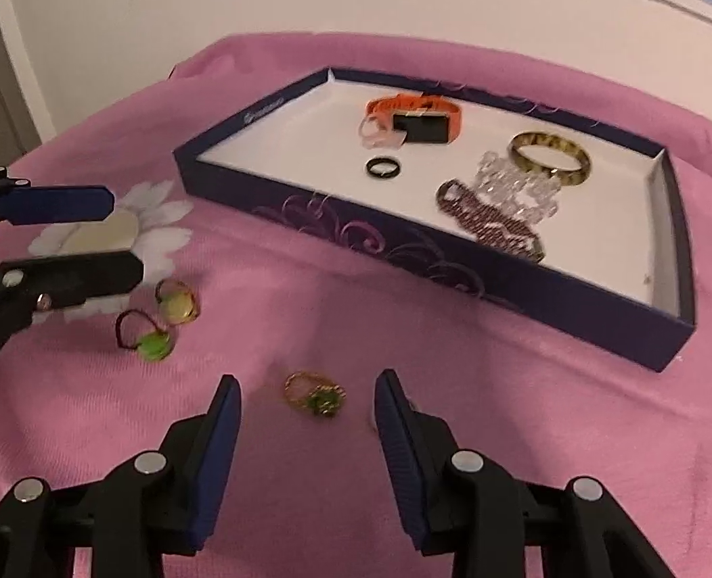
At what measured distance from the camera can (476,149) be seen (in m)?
0.274

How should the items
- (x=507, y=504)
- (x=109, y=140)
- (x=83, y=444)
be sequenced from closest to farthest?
(x=507, y=504) → (x=83, y=444) → (x=109, y=140)

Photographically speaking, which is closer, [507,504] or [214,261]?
[507,504]

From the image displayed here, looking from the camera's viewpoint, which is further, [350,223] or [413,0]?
[413,0]

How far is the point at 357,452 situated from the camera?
13.6 cm

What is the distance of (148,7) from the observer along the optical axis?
510mm

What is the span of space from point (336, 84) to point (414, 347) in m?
0.280

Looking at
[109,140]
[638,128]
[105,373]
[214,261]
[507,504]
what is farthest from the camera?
[109,140]

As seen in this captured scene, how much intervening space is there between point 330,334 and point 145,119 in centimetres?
35.8

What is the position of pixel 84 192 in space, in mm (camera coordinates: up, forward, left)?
(46, 162, 127)

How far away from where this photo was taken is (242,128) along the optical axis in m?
0.281

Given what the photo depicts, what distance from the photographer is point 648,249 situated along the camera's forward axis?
0.200m

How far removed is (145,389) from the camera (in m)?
0.154

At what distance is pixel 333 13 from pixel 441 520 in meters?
0.491

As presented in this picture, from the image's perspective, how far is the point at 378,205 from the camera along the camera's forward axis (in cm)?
23.4

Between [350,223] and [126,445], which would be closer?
[126,445]

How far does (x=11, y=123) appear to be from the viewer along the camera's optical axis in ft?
2.856

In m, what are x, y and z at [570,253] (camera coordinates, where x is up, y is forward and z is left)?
(0.018, 0.200, -0.115)

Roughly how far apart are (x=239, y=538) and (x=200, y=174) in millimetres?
204

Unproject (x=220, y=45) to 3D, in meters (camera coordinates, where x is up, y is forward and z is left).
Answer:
(0.334, 0.474, 0.175)

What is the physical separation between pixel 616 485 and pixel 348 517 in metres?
0.098

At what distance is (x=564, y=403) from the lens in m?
0.143

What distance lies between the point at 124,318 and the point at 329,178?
0.150 meters
